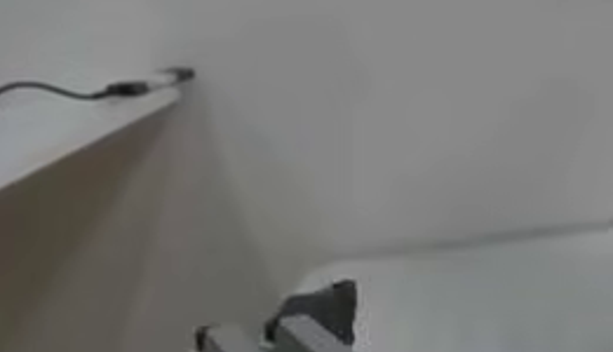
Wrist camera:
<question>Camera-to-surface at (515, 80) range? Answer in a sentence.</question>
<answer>The surface at (515, 80) sits 28 inches from the camera.</answer>
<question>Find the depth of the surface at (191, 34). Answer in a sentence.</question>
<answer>The z-distance from the camera to the surface at (191, 34) is 31 inches.</answer>
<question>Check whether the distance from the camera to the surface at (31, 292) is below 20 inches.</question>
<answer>No.</answer>
